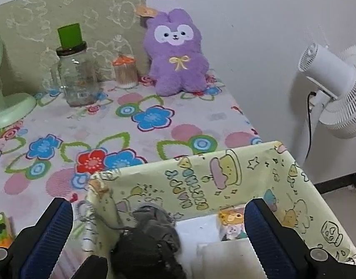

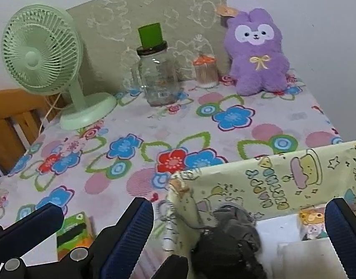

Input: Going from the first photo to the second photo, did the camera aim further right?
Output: No.
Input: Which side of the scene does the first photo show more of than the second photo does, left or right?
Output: Right.
